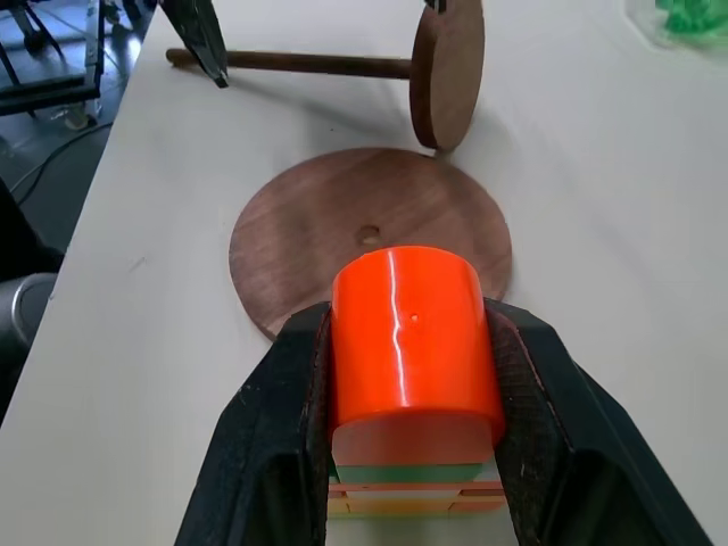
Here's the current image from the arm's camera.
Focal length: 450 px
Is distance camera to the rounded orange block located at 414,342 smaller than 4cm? no
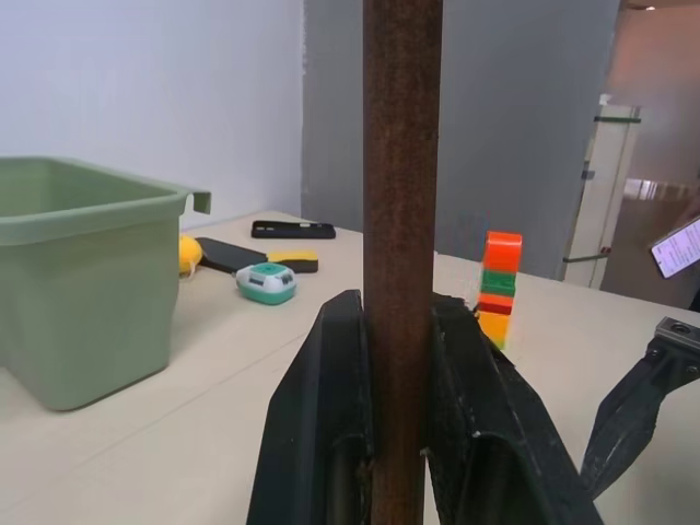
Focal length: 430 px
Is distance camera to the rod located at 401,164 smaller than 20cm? yes
